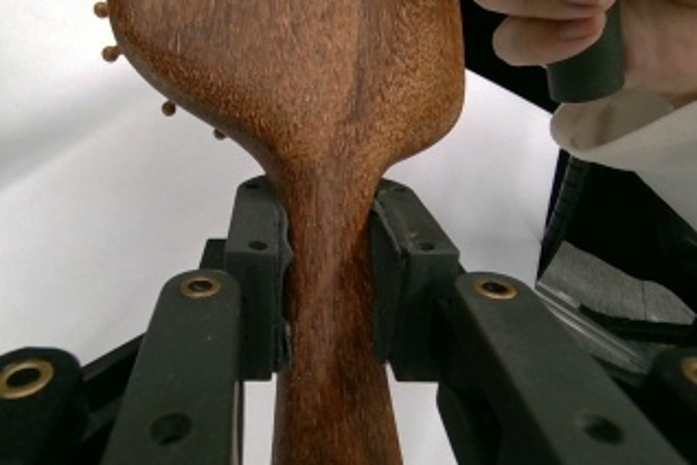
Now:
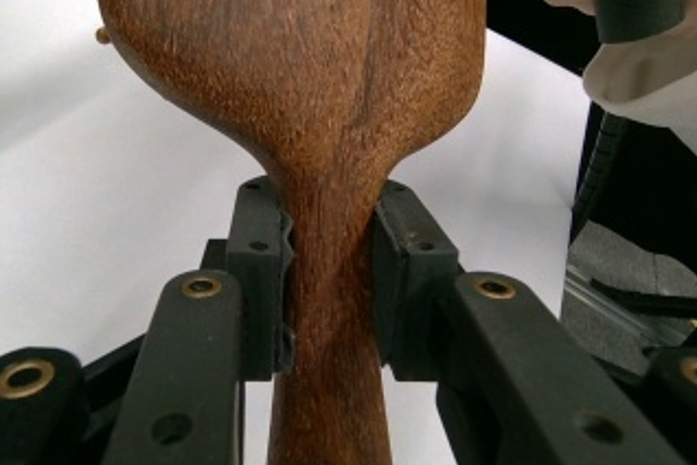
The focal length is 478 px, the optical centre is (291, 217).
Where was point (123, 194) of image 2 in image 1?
[116, 229]
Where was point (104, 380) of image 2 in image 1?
on the gripper
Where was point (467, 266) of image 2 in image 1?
hidden
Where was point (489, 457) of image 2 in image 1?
on the gripper
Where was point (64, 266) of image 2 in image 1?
[59, 299]
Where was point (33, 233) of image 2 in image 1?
[30, 268]
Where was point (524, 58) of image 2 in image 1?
[501, 96]
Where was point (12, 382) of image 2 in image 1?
on the gripper
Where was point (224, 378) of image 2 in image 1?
on the gripper
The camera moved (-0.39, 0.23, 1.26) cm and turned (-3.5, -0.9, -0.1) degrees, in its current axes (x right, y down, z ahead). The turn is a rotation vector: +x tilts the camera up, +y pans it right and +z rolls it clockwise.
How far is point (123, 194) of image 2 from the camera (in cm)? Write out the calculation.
Match in image 1: (116, 229)
Lens distortion: small
With the camera's turn undone = (116, 229) rotated by (3.5, 0.9, 0.1) degrees = (124, 200)
Shift in y = 200 - 194 = 6 px, too small to triangulate
Depth ≈ 20.4 cm
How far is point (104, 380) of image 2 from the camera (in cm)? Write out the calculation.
Match in image 1: it moves with the camera, so can't triangulate
Depth ≈ 6.6 cm
